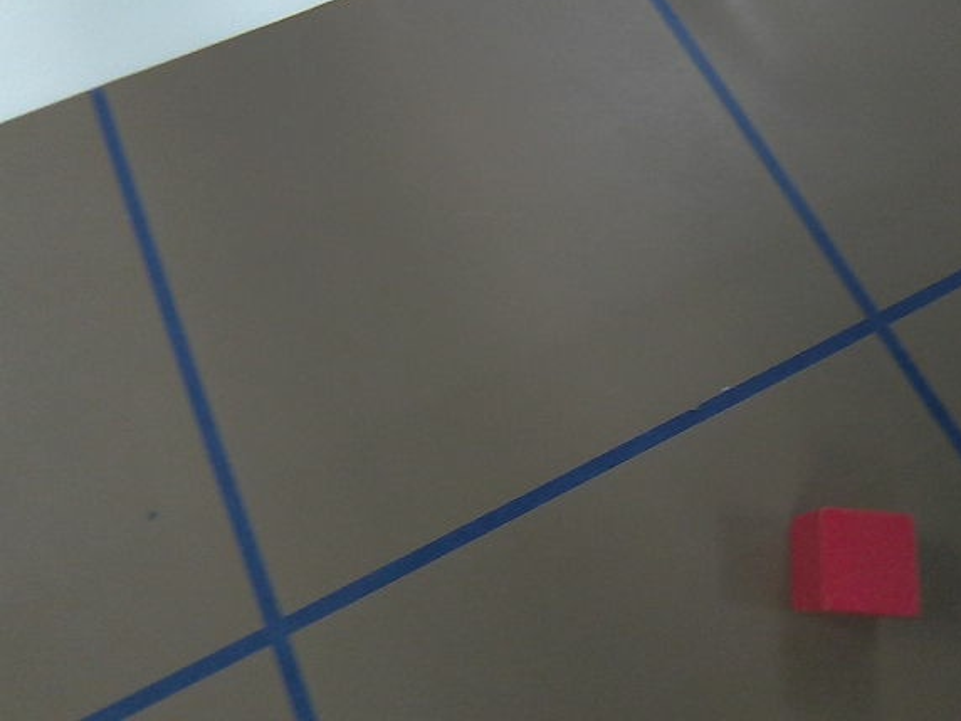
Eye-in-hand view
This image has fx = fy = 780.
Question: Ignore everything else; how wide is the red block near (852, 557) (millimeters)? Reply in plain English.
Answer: The red block near (852, 557): about 64 mm.

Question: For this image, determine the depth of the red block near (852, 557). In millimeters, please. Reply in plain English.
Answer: Around 410 mm.

